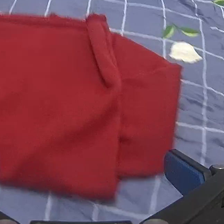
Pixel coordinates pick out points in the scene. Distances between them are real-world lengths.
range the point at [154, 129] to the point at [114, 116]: 5.5 centimeters.
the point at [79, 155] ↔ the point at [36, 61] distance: 15.9 centimeters.
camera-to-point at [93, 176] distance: 30.7 centimeters.
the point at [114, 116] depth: 33.1 centimeters.
